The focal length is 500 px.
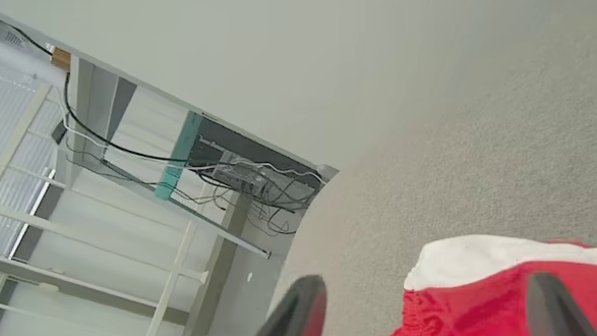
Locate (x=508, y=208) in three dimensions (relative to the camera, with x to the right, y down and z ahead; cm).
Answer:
(11.6, 2.2, 26.2)

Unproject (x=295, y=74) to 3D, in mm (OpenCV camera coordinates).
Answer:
(-2, -158, 886)

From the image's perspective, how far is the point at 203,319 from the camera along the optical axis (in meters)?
2.228

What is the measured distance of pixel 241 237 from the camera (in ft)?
6.727

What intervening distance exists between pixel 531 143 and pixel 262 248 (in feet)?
5.560

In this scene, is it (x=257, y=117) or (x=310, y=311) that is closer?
(x=310, y=311)

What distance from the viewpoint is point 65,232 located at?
2.295 meters

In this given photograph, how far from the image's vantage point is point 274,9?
0.779 meters

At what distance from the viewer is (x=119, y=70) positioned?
1038 mm

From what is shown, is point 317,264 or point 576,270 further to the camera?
point 317,264

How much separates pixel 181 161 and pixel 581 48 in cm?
139.0

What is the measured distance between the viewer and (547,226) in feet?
0.741

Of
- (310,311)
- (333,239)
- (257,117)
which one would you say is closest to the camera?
(310,311)

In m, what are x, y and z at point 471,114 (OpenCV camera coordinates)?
(0.134, -0.043, 0.375)

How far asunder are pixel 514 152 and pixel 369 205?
213mm

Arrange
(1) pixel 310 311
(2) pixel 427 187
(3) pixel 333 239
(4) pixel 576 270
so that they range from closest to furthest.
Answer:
(1) pixel 310 311 → (4) pixel 576 270 → (2) pixel 427 187 → (3) pixel 333 239

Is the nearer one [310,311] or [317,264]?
[310,311]

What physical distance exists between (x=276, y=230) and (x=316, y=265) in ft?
4.301

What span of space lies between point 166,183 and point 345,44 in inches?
36.15

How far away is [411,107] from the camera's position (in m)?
0.859

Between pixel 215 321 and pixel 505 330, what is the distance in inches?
85.61

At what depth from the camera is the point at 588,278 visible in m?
0.135

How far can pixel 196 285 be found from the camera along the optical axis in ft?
7.613
